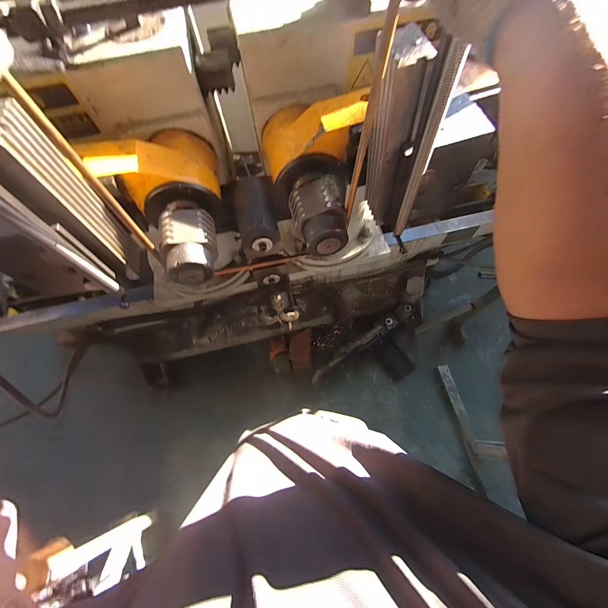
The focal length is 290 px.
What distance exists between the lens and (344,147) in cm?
44.9

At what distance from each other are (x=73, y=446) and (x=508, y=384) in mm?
1927

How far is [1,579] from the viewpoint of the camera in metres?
0.215

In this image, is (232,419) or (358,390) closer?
(358,390)

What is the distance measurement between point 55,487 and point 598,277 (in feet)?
6.767

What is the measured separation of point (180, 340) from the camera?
1.383 meters

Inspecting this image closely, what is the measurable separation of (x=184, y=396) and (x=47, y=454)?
2.144 ft

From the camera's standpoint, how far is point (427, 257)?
126.1cm

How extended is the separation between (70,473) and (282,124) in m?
1.888

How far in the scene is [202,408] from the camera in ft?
5.563

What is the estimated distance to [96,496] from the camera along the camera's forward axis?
1.455 m

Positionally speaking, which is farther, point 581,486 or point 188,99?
point 188,99

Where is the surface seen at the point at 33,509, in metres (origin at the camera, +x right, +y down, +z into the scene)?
(-1.236, 0.937, 1.303)

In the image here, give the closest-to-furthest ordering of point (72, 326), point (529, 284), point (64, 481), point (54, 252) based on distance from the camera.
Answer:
point (529, 284) → point (54, 252) → point (72, 326) → point (64, 481)

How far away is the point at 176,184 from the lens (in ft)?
1.449

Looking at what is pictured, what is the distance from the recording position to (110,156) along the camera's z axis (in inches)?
16.76

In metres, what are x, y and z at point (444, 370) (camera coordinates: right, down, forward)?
(0.717, 0.339, 1.462)

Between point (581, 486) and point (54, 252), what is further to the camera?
point (54, 252)

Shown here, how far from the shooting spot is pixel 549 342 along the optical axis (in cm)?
22.5

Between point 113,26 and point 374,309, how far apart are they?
1306 millimetres

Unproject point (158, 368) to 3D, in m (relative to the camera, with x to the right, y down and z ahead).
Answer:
(-0.769, 0.340, 1.506)

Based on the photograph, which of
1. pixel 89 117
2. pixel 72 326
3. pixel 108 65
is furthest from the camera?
pixel 72 326

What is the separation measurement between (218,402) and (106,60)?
162.4 centimetres
